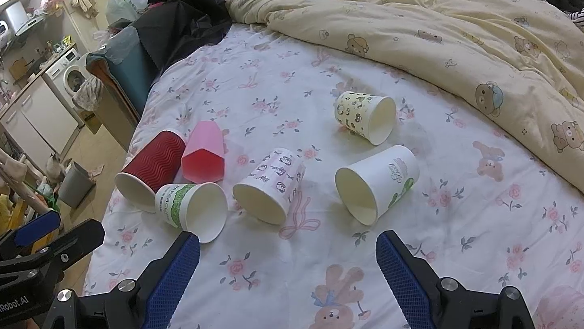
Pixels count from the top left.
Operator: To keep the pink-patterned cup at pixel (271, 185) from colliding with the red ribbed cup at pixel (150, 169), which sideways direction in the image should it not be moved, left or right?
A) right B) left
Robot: B
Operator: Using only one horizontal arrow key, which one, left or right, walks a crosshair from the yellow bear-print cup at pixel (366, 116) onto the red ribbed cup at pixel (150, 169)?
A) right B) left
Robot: B
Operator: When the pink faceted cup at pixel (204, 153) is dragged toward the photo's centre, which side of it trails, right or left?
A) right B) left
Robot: B
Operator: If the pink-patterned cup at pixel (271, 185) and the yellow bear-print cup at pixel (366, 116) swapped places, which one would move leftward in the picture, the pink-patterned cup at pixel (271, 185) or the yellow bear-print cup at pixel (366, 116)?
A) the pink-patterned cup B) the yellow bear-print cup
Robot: B
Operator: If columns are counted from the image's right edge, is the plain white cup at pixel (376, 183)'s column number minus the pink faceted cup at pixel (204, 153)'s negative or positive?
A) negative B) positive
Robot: A
